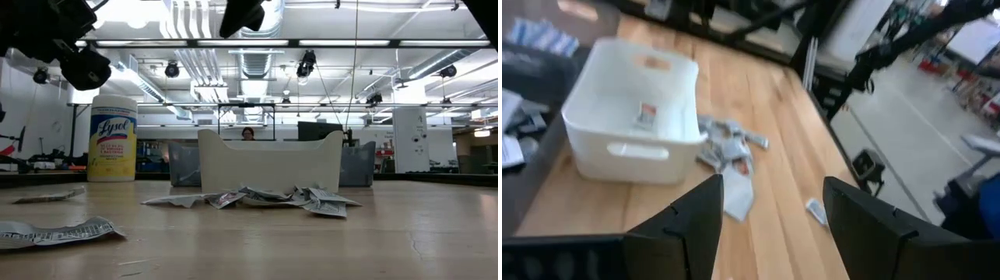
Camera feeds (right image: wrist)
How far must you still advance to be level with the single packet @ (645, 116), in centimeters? 21.7 centimeters
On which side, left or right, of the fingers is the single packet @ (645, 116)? Left
